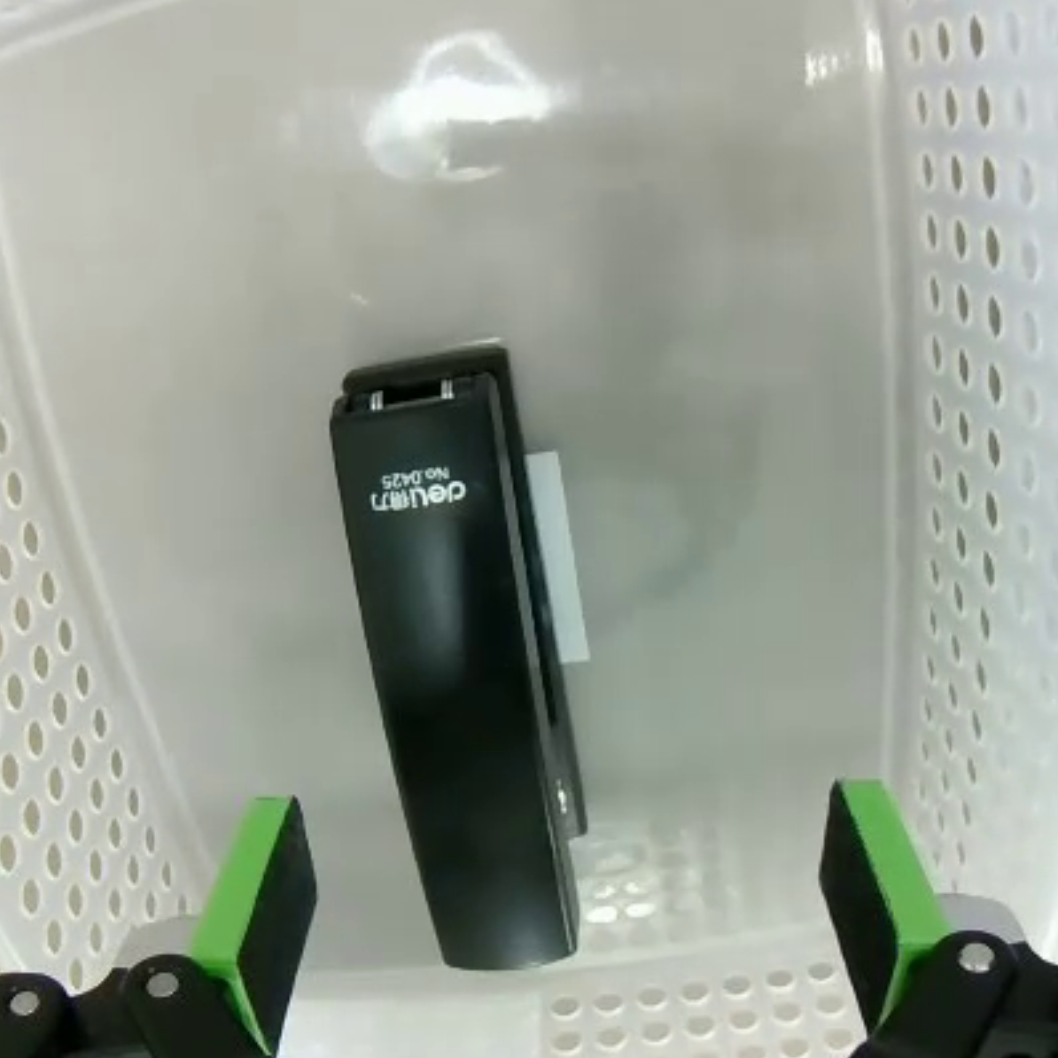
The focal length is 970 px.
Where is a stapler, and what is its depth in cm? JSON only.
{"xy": [455, 660], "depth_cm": 16.5}
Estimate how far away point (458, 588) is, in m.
0.161
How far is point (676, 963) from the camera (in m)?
0.252
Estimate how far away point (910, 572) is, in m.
0.208
